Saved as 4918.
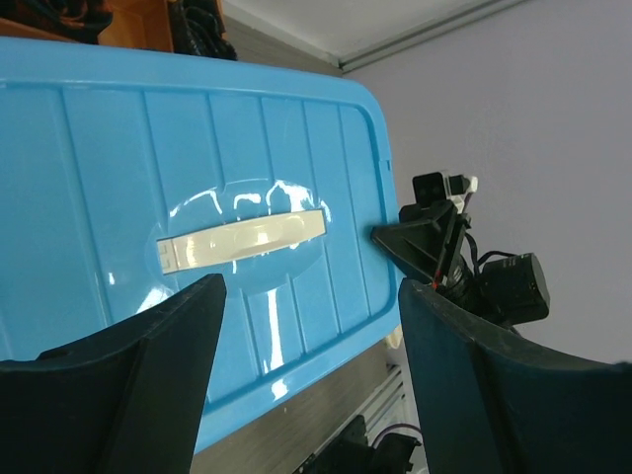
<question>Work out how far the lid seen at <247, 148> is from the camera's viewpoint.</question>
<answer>0.263m</answer>
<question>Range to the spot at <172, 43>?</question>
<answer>0.434m</answer>
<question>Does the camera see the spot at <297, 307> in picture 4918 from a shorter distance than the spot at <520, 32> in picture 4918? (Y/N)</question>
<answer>Y</answer>
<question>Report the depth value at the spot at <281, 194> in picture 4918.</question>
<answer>0.283m</answer>
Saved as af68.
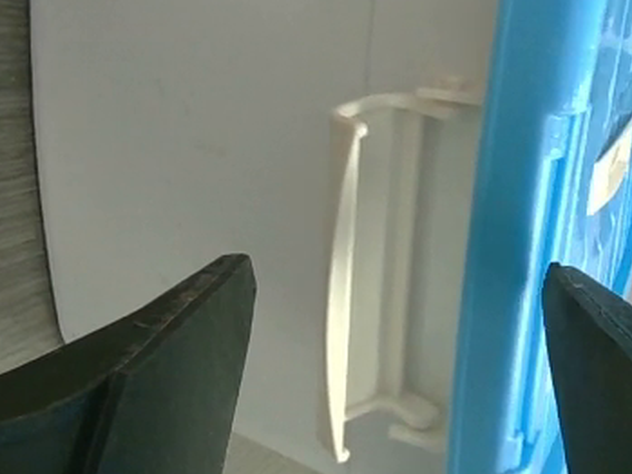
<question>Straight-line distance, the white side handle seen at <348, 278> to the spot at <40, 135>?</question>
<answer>0.148m</answer>
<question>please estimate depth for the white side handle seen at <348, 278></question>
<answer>0.157m</answer>
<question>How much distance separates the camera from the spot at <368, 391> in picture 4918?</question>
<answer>0.807m</answer>
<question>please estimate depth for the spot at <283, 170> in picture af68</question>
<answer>0.199m</answer>
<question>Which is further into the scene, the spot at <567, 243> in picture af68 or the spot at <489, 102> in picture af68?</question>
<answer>The spot at <567, 243> in picture af68</answer>
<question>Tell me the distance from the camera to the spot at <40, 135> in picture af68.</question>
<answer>0.255m</answer>
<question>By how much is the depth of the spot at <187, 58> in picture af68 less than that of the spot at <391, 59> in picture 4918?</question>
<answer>0.643m</answer>
